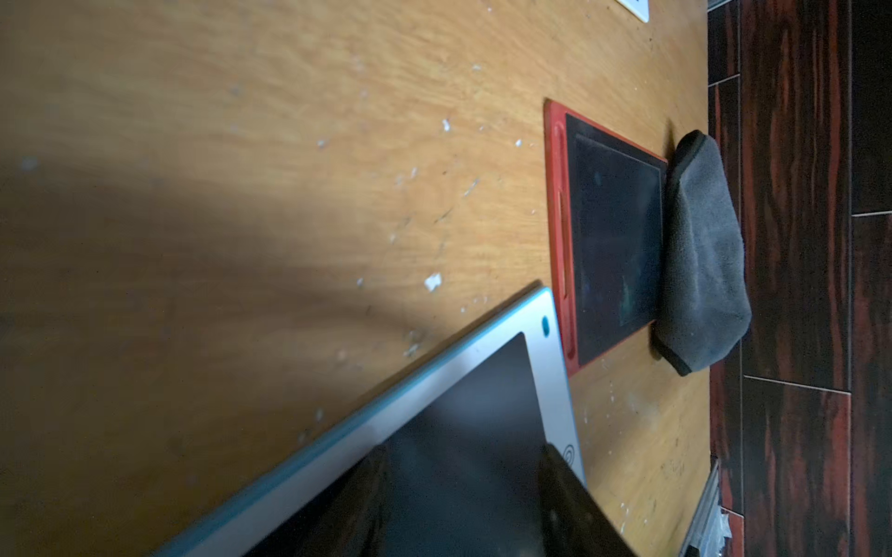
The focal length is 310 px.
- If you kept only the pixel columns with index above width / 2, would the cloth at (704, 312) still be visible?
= yes
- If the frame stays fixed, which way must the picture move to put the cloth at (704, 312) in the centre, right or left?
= left
